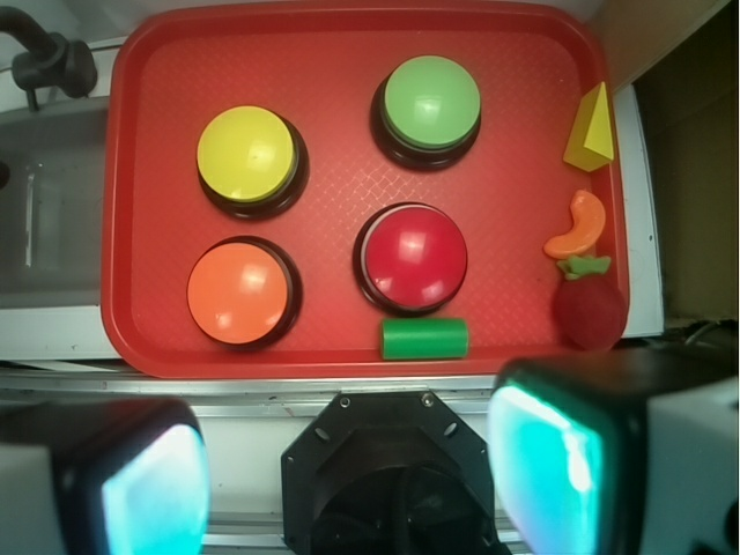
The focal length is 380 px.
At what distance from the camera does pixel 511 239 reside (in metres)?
0.299

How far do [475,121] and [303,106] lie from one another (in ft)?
0.444

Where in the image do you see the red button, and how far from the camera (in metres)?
(413, 253), 0.261 metres

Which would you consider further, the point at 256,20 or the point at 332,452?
the point at 256,20

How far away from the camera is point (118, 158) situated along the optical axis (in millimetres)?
287

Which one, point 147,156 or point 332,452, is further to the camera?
point 147,156

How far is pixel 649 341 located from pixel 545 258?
0.116 meters

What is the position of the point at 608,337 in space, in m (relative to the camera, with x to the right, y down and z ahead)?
(0.181, 0.038, 0.260)

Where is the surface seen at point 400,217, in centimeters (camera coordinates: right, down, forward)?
(3.4, -4.5, 26.6)

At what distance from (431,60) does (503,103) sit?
0.076 meters

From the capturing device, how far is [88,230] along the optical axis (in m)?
0.295

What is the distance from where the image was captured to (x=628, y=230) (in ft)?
1.003

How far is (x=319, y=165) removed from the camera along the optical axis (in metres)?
0.301

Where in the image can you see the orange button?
(238, 290)

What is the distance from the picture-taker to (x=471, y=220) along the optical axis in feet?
0.983

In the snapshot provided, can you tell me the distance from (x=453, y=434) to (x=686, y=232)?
255 mm

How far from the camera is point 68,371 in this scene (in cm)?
29.0

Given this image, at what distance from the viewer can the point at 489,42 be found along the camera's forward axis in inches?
12.19
